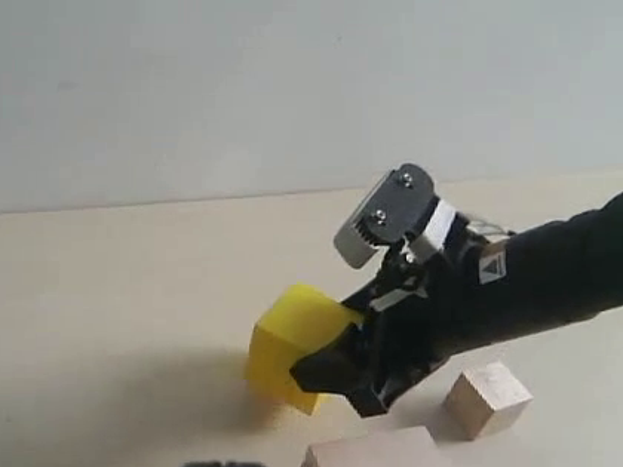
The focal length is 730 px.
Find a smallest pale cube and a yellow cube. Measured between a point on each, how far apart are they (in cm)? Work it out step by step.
Smallest pale cube: pixel (487, 399), depth ≈ 53.9 cm
Yellow cube: pixel (306, 319), depth ≈ 52.3 cm
Offset in the image plane ≈ 14.7 cm
Depth offset = 53.9 − 52.3 = 1.6 cm
Total distance = √(offset in the image plane² + depth offset²) = √(14.7² + 1.6²) = 14.8 cm
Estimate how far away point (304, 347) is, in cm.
50.3
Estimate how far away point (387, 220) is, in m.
0.398
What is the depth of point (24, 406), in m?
0.518
